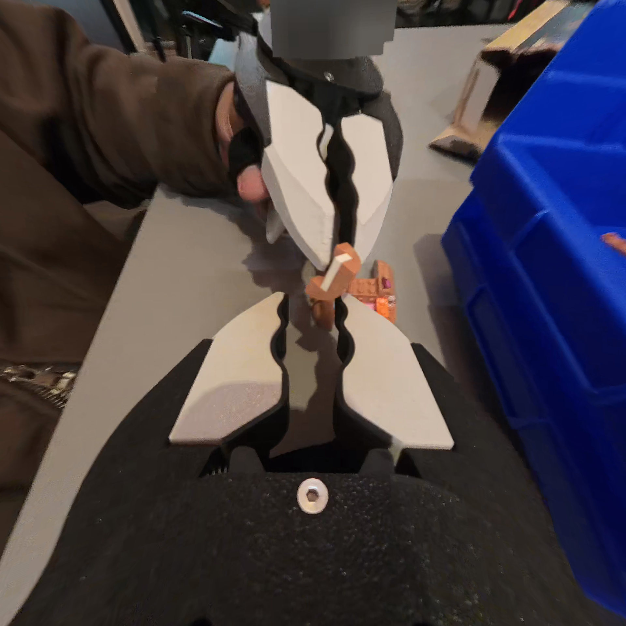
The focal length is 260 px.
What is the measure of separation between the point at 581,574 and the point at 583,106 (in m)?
0.213

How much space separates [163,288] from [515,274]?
0.801 feet

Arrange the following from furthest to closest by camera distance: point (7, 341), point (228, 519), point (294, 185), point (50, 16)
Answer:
point (50, 16), point (7, 341), point (294, 185), point (228, 519)

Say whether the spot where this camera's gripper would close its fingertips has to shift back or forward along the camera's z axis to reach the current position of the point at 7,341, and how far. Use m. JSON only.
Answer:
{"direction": "forward", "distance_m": 0.033}

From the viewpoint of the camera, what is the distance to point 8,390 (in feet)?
0.556

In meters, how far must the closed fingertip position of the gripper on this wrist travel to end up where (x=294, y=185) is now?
0.057

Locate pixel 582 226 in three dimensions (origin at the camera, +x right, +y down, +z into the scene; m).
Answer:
(0.112, -0.036, 0.109)

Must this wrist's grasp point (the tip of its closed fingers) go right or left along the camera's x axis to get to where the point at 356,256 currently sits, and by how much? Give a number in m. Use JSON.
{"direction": "right", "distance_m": 0.019}

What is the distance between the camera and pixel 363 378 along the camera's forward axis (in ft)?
0.263

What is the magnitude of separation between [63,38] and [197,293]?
11.82 inches

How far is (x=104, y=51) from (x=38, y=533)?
40.9 cm

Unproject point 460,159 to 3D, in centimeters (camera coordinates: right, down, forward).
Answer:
(18.0, -18.6, 31.9)

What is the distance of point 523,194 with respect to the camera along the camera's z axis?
0.127 meters

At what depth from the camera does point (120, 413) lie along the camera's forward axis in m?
0.169

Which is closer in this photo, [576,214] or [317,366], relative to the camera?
[576,214]

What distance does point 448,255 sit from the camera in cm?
20.0

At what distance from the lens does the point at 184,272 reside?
0.760 ft

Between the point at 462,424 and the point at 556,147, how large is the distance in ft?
0.570

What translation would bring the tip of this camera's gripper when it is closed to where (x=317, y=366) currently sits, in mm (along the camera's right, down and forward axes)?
(3, 47, 41)

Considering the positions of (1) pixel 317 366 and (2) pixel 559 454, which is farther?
(1) pixel 317 366

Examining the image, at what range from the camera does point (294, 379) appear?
18.1 centimetres

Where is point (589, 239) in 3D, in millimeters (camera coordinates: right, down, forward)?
(111, -29, 105)

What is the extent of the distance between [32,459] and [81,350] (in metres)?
0.076

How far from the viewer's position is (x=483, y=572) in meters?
0.041

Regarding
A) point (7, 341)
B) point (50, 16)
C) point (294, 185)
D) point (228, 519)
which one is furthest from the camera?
point (50, 16)

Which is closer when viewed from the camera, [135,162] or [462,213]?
[462,213]

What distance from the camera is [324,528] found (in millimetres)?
46
